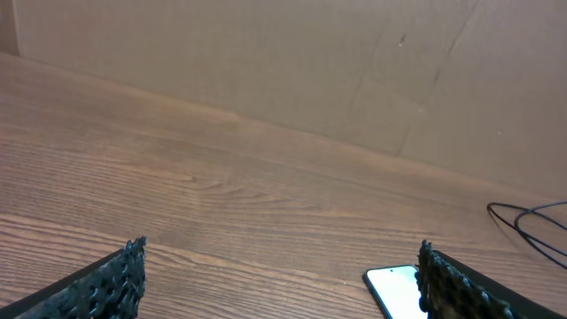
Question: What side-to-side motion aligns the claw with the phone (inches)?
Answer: 4.7 to the right

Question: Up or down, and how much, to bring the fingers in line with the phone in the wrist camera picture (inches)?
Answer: 7.5 down

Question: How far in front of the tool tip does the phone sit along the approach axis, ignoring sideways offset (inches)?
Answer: 6.1

